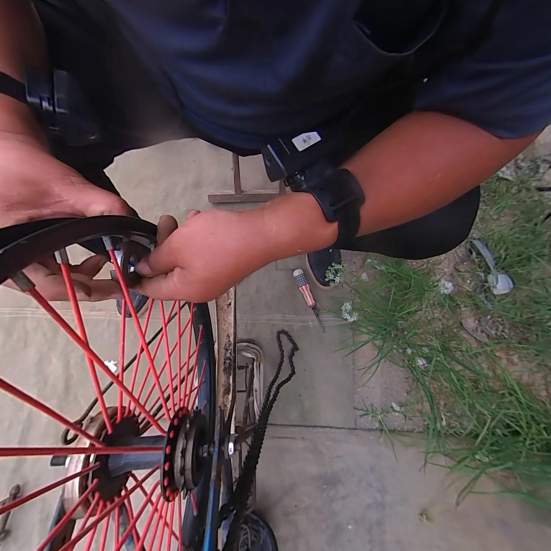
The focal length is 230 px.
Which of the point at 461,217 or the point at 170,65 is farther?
the point at 461,217

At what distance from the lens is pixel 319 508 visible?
21.85 inches

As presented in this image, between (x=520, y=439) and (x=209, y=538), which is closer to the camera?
(x=209, y=538)

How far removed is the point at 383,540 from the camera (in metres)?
0.536

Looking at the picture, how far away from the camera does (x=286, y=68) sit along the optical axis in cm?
19.2

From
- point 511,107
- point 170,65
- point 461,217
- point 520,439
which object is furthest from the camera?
point 520,439

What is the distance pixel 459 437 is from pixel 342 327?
380 millimetres

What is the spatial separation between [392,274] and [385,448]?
0.443m

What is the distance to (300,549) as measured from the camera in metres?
0.538

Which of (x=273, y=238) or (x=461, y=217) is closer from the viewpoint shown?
(x=273, y=238)

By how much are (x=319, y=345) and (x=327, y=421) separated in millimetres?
188

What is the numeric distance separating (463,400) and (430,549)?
1.105ft

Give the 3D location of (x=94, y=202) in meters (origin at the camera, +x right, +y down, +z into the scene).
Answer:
(-0.144, -0.058, 0.184)

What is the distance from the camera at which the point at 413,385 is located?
61.1cm

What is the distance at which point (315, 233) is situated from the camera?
18.8 cm

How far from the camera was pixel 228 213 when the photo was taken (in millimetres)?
183

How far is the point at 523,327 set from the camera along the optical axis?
62.1 centimetres

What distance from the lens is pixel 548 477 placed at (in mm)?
462

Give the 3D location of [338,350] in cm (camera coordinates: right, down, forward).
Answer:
(17.5, 20.7, 64.1)

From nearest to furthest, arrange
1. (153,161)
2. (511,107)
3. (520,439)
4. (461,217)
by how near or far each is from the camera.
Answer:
1. (511,107)
2. (461,217)
3. (520,439)
4. (153,161)

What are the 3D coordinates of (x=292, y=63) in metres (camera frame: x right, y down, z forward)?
(0.014, -0.171, 0.187)

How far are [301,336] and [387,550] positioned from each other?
51.0 centimetres

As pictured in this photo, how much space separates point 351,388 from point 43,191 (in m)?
0.690
